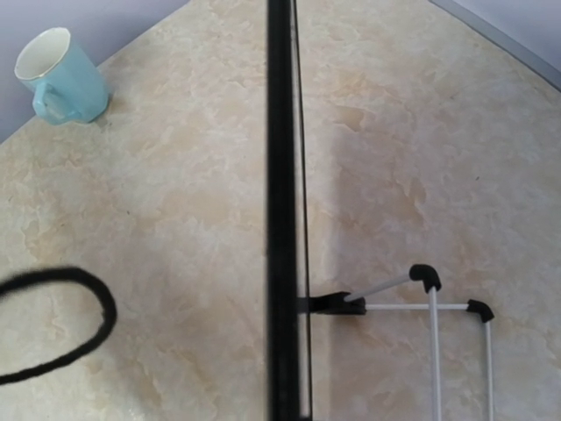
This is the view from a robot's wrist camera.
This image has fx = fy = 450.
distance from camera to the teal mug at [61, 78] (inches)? Around 19.0 in.
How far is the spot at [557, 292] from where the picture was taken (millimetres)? Around 347 mm.
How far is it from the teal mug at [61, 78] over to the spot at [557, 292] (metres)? Around 0.560 m.
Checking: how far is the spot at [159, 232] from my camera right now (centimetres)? Around 46.8 cm.
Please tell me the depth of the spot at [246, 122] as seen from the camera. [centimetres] Around 50.1 cm.
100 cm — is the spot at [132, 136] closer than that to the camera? Yes.
